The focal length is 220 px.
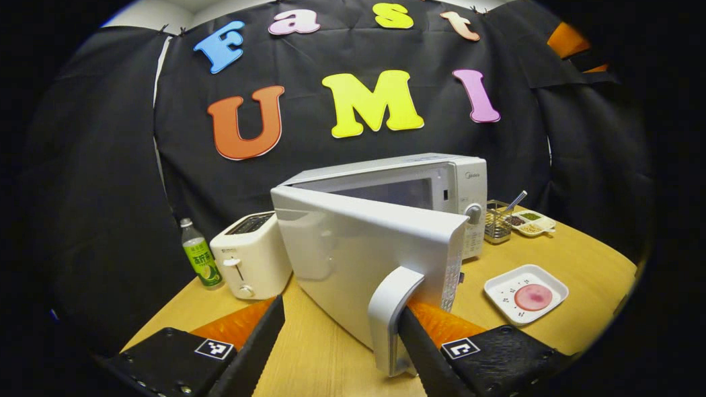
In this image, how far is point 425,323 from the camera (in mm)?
96

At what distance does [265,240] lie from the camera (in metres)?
0.362

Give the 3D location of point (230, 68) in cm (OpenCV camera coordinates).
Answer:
(-46.2, -57.7, 58.8)

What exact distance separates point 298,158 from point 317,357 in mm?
641

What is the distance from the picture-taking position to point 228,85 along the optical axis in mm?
600

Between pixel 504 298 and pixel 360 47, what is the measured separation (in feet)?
3.217

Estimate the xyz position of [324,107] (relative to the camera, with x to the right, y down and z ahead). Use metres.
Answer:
(-0.096, -0.359, 0.686)

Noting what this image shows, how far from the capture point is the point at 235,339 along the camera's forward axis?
0.236 feet

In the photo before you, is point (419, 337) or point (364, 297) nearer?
point (419, 337)

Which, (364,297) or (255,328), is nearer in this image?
(255,328)

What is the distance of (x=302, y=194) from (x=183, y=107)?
2.525 feet

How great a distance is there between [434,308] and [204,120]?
867 millimetres

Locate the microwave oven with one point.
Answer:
(412,201)

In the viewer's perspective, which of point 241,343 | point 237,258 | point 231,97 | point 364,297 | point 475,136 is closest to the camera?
point 241,343

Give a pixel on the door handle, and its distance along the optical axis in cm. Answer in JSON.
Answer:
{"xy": [388, 315], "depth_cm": 11.2}

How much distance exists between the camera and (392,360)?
0.396ft

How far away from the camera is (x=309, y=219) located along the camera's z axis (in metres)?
0.238

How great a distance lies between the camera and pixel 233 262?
1.061 feet

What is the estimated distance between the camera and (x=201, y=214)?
25.76 inches

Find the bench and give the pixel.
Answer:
(318, 369)
